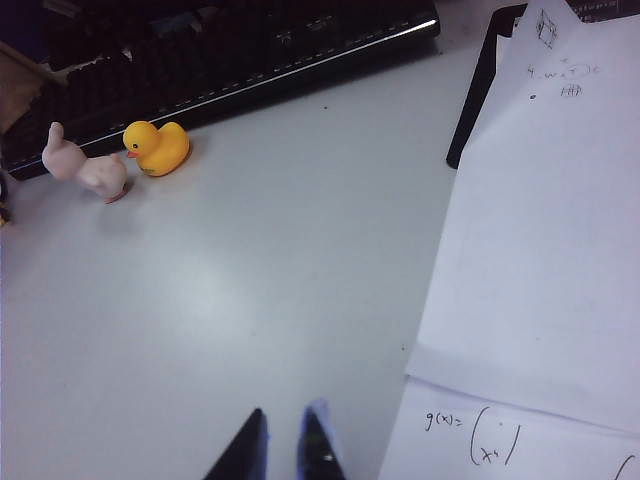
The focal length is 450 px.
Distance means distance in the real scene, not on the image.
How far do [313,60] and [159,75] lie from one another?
0.517 feet

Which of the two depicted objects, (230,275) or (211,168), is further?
(211,168)

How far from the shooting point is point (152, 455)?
8.36 inches

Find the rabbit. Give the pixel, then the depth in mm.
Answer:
(85,168), 358 mm

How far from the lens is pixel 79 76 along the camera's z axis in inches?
19.68

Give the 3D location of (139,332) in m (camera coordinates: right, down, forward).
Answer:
(-0.109, 0.055, 0.268)

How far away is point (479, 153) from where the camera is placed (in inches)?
11.12

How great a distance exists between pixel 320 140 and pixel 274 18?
166 millimetres

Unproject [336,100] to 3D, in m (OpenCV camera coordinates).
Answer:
(0.009, -0.115, 0.379)

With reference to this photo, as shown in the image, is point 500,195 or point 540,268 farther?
point 500,195

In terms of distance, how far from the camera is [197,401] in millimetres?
225

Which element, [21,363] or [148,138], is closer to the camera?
[21,363]

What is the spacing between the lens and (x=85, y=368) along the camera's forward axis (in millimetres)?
262

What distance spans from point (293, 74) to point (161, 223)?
0.530 feet

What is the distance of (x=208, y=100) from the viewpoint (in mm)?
397

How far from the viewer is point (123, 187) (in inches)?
15.28

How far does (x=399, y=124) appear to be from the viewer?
0.33 m

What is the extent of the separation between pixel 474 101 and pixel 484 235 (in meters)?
0.12
